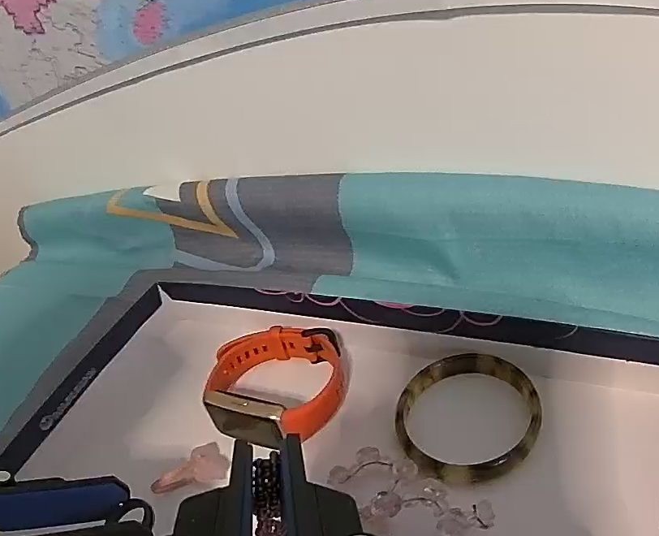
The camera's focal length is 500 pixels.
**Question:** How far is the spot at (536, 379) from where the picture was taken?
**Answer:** About 20.0 cm

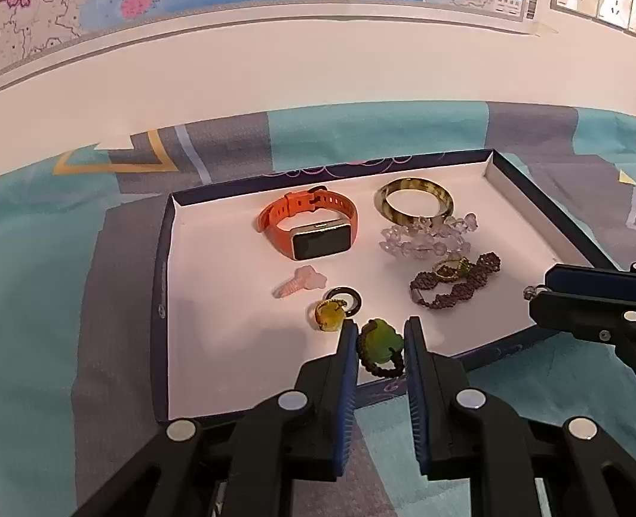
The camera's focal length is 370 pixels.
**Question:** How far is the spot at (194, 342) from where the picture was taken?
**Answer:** About 21.0 cm

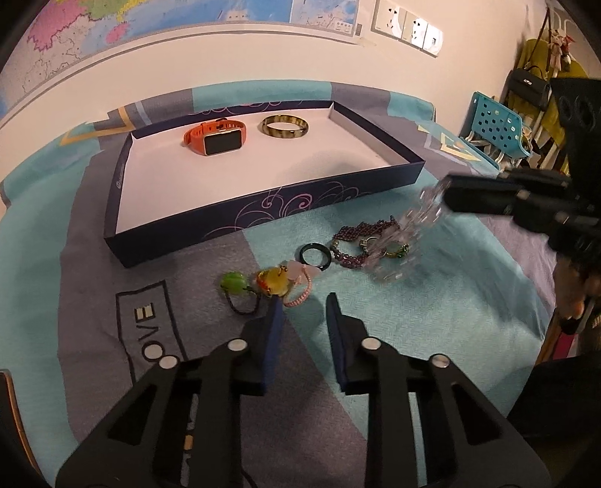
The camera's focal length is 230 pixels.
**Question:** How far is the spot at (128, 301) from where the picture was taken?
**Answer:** About 11.3 cm

